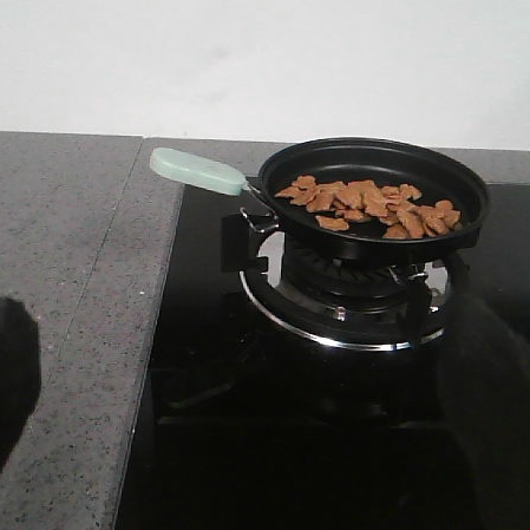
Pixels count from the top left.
### For the next grasp on the black frying pan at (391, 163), shift left or shift right?
Right.

### Give the along-axis distance from the fingertip plane to the pale-green handle.
Approx. 26.1 centimeters.

### Give me the side offset to the pale-green handle, measured from the fingertips.
Left: 4.7 centimeters.

